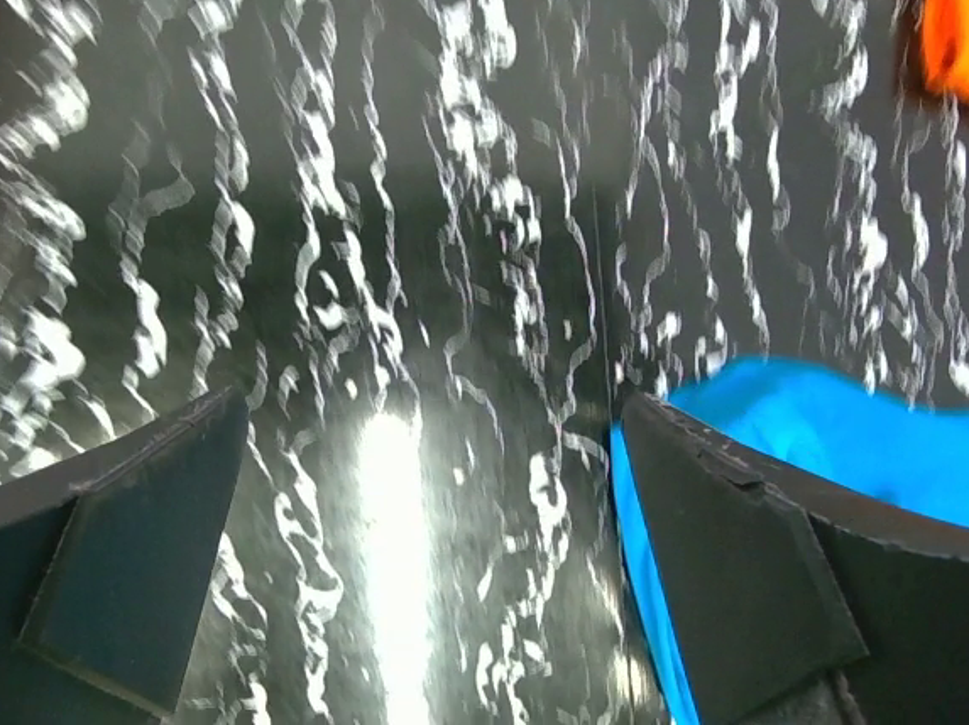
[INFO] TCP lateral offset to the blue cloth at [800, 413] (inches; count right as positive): 9.4
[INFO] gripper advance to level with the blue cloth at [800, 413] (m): 0.159
